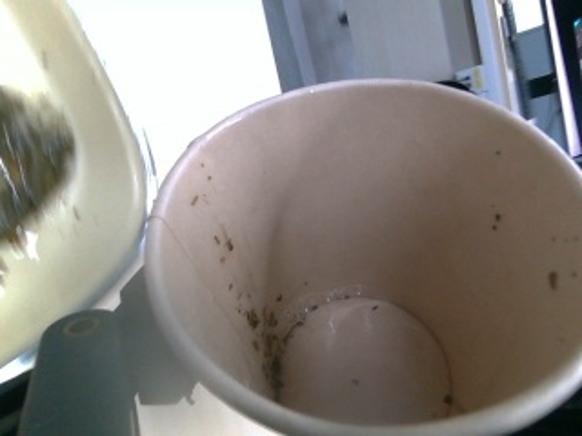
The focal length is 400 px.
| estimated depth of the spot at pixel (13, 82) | 13.3 centimeters. |
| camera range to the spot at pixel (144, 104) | 28.9 centimeters. |
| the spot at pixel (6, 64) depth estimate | 13.2 centimeters. |
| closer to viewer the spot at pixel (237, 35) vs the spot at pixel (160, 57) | The spot at pixel (160, 57). |
